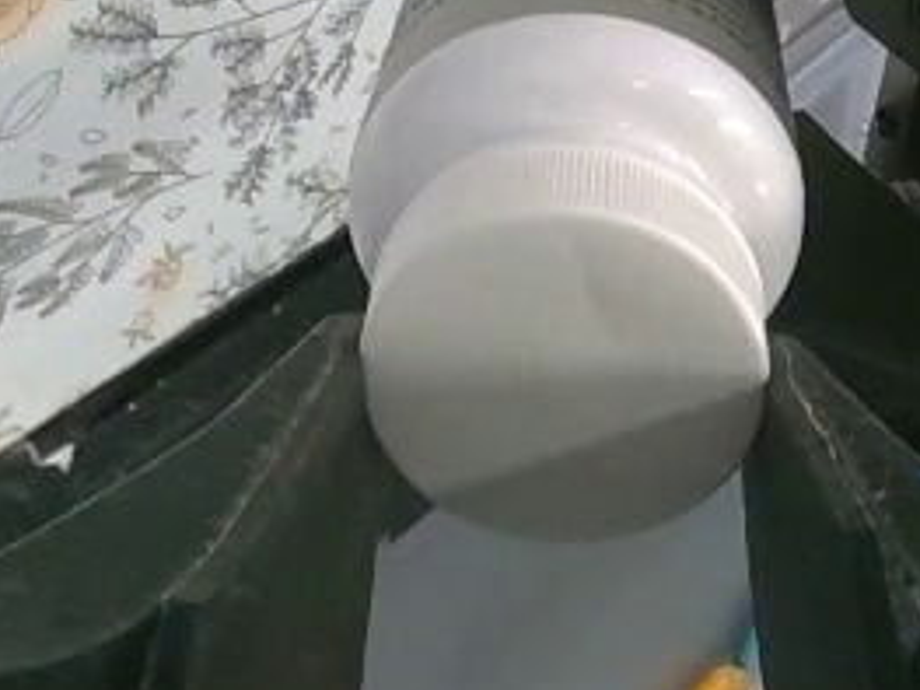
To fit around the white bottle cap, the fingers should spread 3.7 cm.
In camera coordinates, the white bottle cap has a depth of 12.4 cm.
